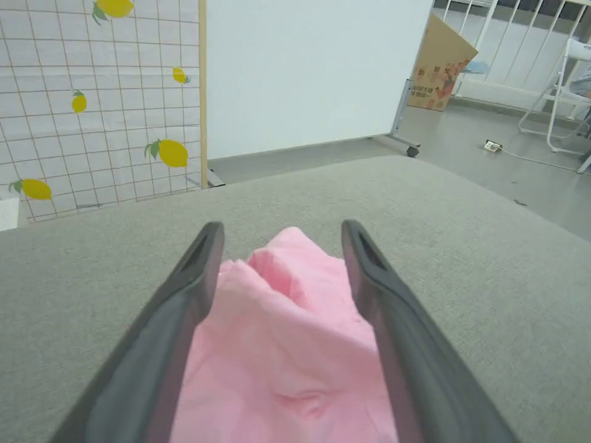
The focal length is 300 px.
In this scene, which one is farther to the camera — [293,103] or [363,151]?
[363,151]

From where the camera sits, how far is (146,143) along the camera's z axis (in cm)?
70.2

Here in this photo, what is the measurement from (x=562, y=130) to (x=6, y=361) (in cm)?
345.0

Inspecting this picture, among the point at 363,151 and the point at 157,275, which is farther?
the point at 363,151

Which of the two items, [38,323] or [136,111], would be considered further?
[136,111]

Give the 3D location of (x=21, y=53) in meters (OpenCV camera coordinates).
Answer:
(-0.495, -0.305, 0.483)

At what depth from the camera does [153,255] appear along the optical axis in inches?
10.43

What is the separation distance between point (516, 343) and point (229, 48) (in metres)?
0.947

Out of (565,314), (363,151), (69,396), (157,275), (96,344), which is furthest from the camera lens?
(363,151)

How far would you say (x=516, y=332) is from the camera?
28.7cm

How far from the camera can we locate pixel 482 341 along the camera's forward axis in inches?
10.62

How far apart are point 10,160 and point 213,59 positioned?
58.0 centimetres

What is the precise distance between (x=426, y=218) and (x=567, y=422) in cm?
24.0

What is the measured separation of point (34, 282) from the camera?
0.718 ft

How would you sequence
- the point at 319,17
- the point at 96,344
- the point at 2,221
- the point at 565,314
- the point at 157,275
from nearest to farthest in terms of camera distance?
the point at 96,344 < the point at 157,275 < the point at 565,314 < the point at 2,221 < the point at 319,17

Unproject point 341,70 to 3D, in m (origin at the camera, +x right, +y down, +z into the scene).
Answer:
(0.176, -0.588, 1.177)

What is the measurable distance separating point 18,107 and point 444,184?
0.794 metres

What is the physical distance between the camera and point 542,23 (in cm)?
234.3

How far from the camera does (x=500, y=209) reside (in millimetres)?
487

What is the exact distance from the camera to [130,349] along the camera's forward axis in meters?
0.062

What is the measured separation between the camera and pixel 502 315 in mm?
298

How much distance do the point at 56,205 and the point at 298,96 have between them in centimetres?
84.8

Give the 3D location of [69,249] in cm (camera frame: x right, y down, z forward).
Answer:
(-20.2, 2.5, 25.3)
